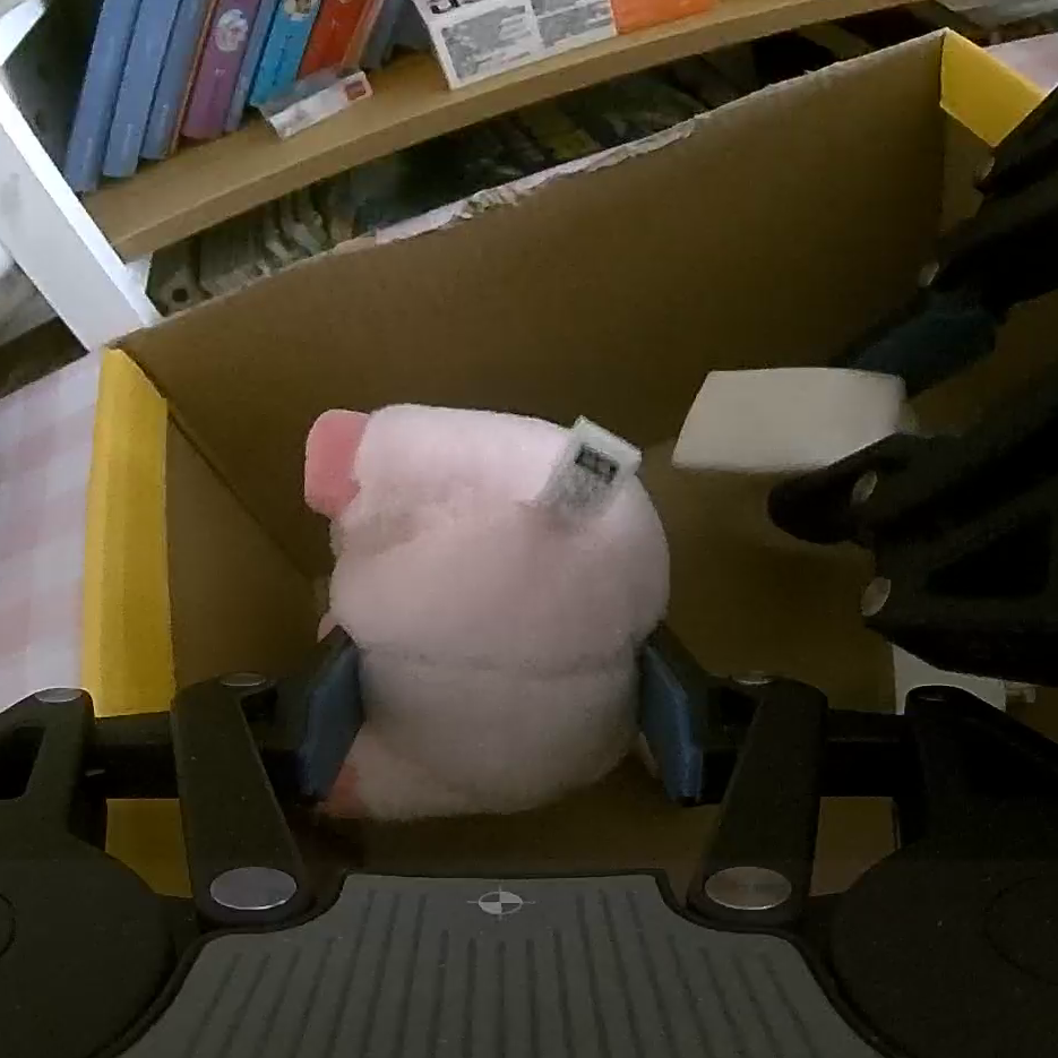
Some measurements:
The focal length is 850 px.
Locate the open cardboard box with one point.
=> <579, 246>
How much is the width of the pink plush pig at <501, 574> in m?
=> 0.055
Give the pixel coordinates of the bookshelf.
=> <614, 63>
